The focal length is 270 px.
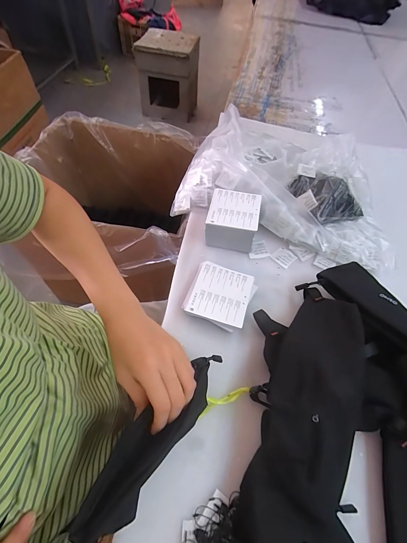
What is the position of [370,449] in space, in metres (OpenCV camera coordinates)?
(0.217, 0.231, 0.350)

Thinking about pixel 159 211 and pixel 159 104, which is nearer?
pixel 159 211

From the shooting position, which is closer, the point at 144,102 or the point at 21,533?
the point at 21,533

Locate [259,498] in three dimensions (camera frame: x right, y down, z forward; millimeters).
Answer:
(59, 240, 286)

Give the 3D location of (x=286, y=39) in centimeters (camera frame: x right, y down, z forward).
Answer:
(38.4, -107.4, 125.3)

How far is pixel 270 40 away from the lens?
1.320 metres

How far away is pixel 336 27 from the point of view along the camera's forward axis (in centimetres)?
130.3

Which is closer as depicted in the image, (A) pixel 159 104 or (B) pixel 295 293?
(B) pixel 295 293

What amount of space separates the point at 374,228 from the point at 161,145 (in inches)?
33.26

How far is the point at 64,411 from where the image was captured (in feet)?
0.936

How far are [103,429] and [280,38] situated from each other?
1717mm

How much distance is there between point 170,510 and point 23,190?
1.292ft

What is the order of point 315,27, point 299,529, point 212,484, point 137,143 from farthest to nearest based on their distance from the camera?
point 315,27, point 137,143, point 212,484, point 299,529

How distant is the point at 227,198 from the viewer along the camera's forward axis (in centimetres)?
52.7

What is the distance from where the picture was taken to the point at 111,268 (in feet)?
1.166

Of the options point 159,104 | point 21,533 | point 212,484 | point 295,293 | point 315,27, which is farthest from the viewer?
point 159,104

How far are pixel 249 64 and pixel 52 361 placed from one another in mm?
1304

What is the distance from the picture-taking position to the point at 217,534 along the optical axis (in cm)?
28.7

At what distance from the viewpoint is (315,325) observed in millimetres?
390

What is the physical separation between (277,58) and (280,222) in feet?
3.363

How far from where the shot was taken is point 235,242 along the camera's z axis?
50.7 cm

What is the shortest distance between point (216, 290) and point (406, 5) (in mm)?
1958

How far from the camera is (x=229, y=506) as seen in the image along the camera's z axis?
304mm
